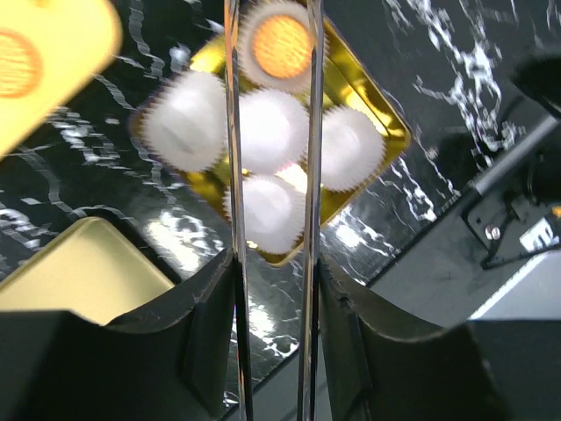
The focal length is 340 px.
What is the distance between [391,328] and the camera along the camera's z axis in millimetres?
68

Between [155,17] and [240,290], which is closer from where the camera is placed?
[240,290]

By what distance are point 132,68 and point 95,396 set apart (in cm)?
31.1

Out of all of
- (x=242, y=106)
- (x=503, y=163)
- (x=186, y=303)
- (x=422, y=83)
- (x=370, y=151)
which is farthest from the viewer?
(x=503, y=163)

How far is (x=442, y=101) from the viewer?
34.2 cm

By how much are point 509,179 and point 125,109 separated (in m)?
0.39

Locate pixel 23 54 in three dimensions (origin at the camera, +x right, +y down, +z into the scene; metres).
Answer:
(-0.202, -0.122, 0.267)

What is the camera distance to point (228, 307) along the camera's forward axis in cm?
11.3

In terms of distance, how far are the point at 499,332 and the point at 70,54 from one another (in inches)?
13.61

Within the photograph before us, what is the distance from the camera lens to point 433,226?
1.207 ft

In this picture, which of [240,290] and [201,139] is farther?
[201,139]

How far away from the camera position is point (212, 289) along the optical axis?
95 millimetres

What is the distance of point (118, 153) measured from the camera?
0.31m

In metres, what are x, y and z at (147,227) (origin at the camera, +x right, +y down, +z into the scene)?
(-0.125, 0.016, 0.323)

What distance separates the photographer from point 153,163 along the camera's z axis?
31.2cm

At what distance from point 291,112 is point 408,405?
0.858 feet

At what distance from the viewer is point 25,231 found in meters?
0.31

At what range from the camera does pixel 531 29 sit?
1.117 ft

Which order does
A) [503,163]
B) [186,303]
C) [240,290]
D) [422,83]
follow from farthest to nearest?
[503,163]
[422,83]
[240,290]
[186,303]

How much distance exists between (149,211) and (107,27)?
15.7 centimetres

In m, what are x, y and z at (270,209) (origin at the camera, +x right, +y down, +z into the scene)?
(-0.009, -0.001, 0.303)

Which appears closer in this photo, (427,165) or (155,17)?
(155,17)

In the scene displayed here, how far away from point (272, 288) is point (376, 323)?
291 millimetres
